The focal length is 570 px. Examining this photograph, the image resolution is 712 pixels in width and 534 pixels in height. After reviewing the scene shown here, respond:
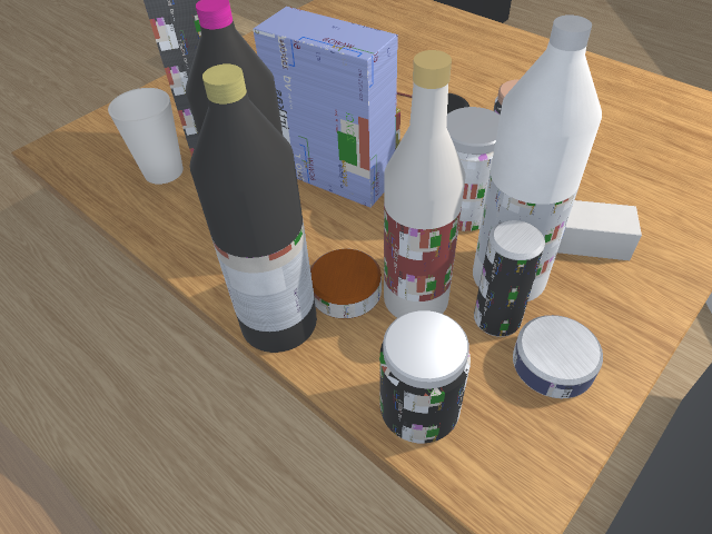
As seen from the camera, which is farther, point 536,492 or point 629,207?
point 629,207

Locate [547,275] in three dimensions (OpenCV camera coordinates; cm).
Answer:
(21.9, 1.0, 65.3)

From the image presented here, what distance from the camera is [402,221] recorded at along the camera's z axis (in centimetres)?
54.3

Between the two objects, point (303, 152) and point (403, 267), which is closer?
point (403, 267)

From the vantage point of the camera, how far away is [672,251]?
711 mm

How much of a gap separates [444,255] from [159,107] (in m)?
0.48

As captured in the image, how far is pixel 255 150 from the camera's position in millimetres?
453

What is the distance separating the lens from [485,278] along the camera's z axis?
0.59 meters

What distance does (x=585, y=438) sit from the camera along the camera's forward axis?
0.56 meters

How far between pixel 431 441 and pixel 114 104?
599 millimetres

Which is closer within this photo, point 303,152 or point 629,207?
point 629,207

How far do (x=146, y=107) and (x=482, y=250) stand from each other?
0.51m

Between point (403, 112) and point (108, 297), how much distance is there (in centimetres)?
114.9

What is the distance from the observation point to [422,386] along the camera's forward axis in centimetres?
47.8

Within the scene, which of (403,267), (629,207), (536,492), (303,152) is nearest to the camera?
(536,492)

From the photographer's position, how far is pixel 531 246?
54.3 cm

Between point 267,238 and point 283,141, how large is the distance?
0.09m

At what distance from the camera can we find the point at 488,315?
0.61m

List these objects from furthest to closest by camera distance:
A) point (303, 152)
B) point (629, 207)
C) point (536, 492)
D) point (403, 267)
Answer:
point (303, 152) > point (629, 207) > point (403, 267) > point (536, 492)

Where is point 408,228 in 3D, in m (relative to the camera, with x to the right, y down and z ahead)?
(0.050, -0.036, 0.544)

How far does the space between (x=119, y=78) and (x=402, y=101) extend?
6.517 feet

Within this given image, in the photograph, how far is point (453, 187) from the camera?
0.52 m

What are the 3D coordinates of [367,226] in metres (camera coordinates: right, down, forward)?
(0.015, -0.054, 0.760)
